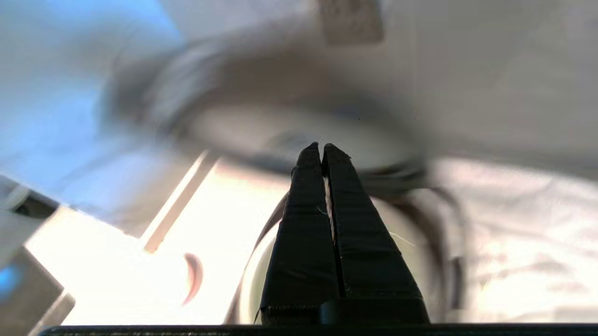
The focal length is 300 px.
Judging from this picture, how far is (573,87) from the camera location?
0.364 metres

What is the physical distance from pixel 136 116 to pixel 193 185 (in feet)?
0.627

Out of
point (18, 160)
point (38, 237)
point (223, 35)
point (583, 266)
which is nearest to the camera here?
point (583, 266)

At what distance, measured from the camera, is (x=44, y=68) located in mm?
491

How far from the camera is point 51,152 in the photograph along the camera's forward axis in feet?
1.681

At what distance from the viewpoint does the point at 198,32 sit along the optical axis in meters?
0.626

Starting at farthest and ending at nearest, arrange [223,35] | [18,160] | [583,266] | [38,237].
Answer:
1. [38,237]
2. [223,35]
3. [18,160]
4. [583,266]

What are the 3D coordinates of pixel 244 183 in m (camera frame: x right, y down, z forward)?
(-0.119, 0.029, 0.651)

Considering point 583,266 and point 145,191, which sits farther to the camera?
point 145,191

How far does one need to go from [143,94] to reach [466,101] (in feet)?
1.999

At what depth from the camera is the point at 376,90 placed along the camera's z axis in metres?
0.523

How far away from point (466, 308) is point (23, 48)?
77.0 centimetres

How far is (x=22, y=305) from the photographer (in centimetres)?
91.8

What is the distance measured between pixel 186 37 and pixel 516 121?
650mm

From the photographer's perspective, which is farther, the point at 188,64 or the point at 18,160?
the point at 188,64

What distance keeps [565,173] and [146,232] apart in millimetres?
779

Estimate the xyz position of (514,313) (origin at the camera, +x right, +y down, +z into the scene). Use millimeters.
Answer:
(286, 191, 393)

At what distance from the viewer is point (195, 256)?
0.604 m

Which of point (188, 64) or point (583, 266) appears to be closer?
point (583, 266)

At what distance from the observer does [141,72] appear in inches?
24.23

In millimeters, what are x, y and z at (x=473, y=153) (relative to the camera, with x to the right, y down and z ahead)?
(310, -29, 528)

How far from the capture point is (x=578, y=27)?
1.032ft

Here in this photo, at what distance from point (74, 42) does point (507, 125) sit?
0.728 m
